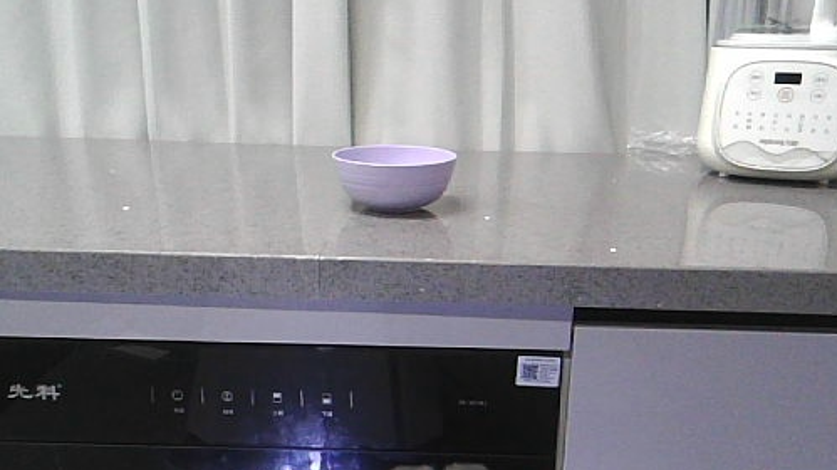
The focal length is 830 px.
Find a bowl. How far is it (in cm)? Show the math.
Pixel: (384, 177)
Edges: (341, 177), (448, 177)
Size in pixels = 448 - 341 = 107 px
Real size ≈ 11.0 cm
Depth = focal length * real size / size in pixels = 830 * 11.0 / 107 = 85.3 cm
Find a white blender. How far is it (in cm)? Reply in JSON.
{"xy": [799, 31], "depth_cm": 107.0}
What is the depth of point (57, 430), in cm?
80.9
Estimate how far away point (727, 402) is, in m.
0.767
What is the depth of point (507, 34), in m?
1.277
